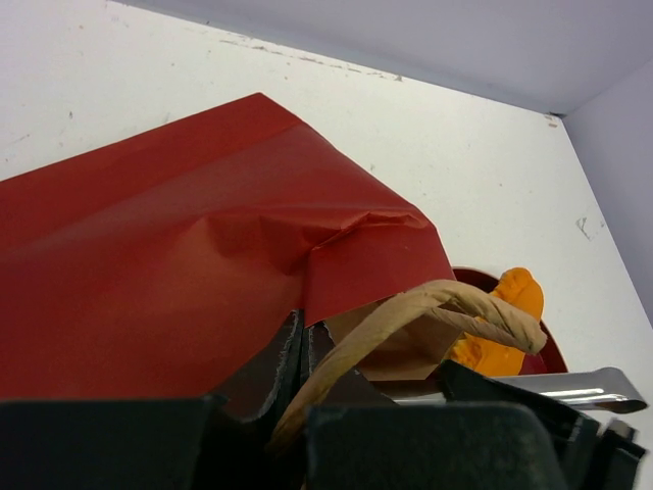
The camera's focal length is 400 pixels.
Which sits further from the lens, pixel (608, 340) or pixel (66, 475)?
pixel (608, 340)
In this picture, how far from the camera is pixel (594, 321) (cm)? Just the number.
63.4
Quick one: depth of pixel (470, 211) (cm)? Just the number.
59.3
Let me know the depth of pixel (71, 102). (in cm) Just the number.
37.9
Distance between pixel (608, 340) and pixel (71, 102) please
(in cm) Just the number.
79.4
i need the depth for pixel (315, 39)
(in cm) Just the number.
57.8
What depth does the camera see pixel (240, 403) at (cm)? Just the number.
7.3
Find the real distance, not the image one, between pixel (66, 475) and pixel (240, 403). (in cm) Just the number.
4.4
